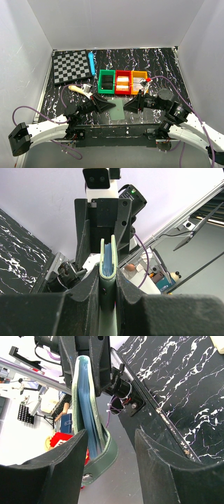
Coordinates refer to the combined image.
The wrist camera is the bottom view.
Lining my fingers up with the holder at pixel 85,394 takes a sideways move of 0.023 m left.
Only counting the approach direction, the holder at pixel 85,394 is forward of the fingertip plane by 0.020 m.
